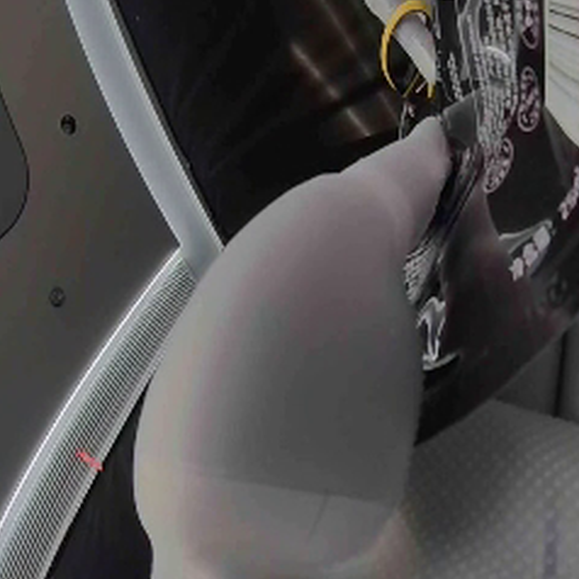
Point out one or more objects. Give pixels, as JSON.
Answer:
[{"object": "packet", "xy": [563, 96]}]

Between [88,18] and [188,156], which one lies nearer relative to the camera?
[88,18]

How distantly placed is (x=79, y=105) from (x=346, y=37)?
1252 millimetres

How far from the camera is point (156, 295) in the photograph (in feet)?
5.50

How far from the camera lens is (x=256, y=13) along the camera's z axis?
4.040 ft

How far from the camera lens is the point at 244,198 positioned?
1783 millimetres

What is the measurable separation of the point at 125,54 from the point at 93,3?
0.28 meters

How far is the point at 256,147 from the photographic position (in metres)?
1.58

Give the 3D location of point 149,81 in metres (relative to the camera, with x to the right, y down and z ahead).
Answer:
(-0.796, -0.848, 1.593)

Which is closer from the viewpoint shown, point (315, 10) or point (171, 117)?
point (315, 10)

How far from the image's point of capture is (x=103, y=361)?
4.750 feet

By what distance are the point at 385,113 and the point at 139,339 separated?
4.658 ft

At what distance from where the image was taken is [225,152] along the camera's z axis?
5.490 feet

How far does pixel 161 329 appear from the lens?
1.67 meters

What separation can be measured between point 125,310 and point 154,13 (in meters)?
1.17

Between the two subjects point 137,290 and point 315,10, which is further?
point 137,290

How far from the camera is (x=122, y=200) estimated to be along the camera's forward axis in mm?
1535

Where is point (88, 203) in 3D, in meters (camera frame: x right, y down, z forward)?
(-0.939, -0.275, 1.401)
